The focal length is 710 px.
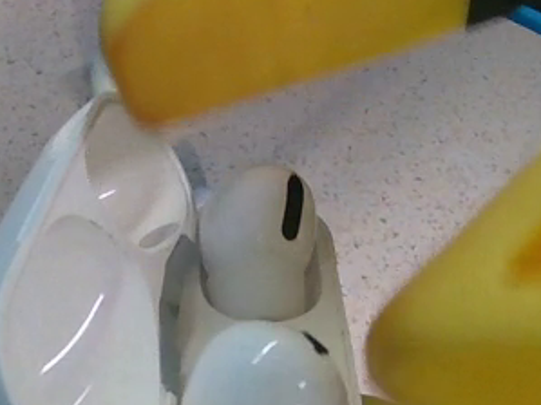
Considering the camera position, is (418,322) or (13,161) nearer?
(418,322)

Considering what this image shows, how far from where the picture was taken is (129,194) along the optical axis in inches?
3.29

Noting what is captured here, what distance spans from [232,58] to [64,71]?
0.34 m

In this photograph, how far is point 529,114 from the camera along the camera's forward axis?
1.681 ft

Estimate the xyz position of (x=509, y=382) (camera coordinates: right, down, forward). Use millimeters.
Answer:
(15, 12, 46)

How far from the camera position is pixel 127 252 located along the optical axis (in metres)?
0.07

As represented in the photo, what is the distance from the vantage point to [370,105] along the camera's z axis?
46.1cm

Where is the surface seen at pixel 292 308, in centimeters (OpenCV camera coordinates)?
(0.2, 1.2, 8.1)

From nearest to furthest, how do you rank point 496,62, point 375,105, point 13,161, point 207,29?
point 207,29
point 13,161
point 375,105
point 496,62

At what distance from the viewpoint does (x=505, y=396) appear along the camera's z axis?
0.158 feet

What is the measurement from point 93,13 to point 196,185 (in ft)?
0.54

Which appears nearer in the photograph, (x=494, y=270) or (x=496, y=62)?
(x=494, y=270)

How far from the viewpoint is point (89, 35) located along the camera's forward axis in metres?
0.43

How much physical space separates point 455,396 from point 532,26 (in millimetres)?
678

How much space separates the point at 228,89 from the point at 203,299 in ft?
0.08

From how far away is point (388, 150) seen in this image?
429 millimetres

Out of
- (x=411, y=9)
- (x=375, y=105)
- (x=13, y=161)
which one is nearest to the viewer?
(x=411, y=9)

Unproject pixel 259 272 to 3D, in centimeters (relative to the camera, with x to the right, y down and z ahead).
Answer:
(-0.1, 0.8, 8.1)

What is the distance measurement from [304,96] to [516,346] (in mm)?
411

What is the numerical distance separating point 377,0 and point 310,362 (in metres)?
0.05

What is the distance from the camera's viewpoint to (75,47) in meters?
0.42

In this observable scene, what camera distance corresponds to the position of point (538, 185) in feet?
0.15
